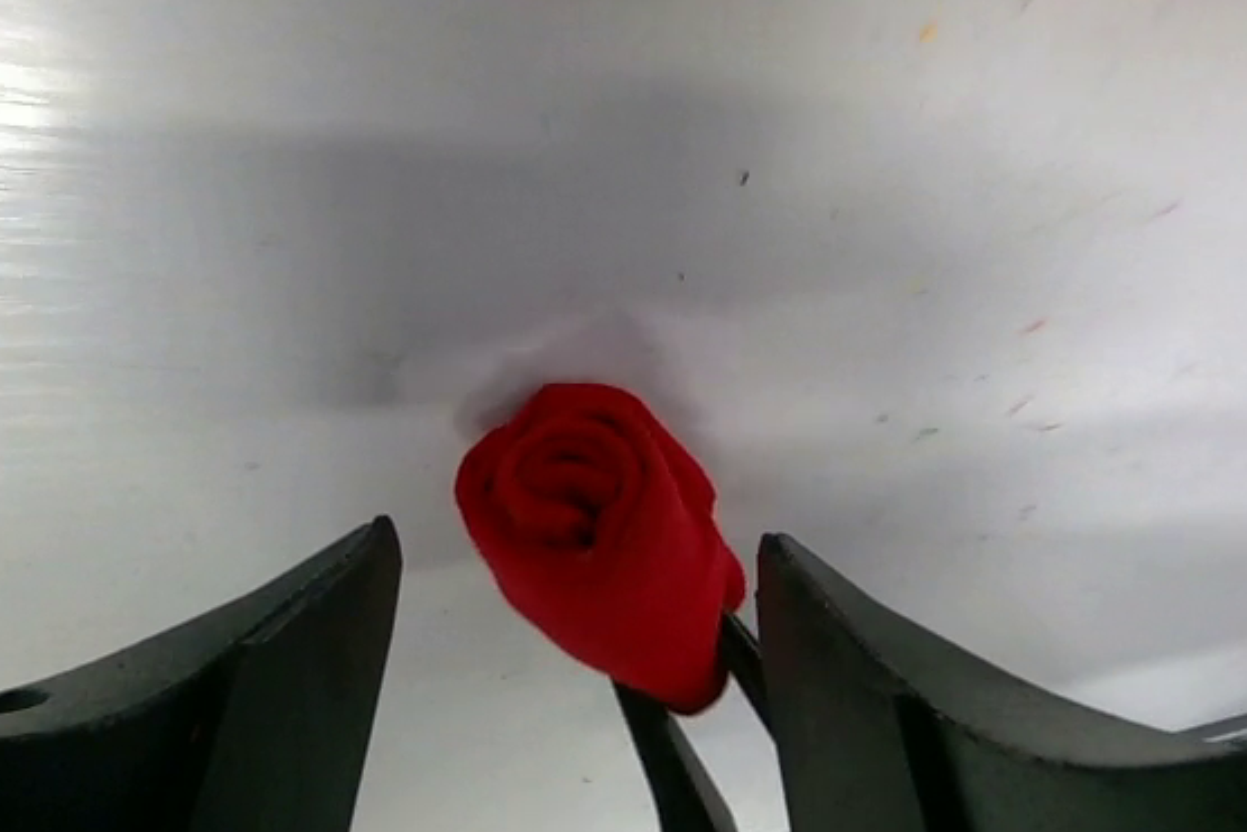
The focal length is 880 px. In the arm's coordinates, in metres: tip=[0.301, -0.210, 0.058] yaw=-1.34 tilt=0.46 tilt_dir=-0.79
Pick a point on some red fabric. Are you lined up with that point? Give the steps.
Red fabric: at (586, 510)
Where the gripper would land: (530, 462)
Error right in the picture ≈ 0.008 m
Error up in the picture ≈ -0.008 m
Picture right, in the arm's axes = (cos(yaw), sin(yaw)) = (cos(-1.34), sin(-1.34)) = (0.229, -0.973)
Picture up, in the arm's axes = (-sin(yaw), cos(yaw)) = (0.973, 0.229)
Move = error right * picture right + error up * picture up = 0.008 * (0.229, -0.973) + (-0.008) * (0.973, 0.229) = (-0.006, -0.010) m
New position = tip + move = (0.301, -0.210) + (-0.006, -0.010) = (0.295, -0.220) m
Length of the move = sqrt((-0.006)^2 + (-0.010)^2) = 0.012 m
Lined up (within 0.02 m)? 0.012 < 0.02, so yes
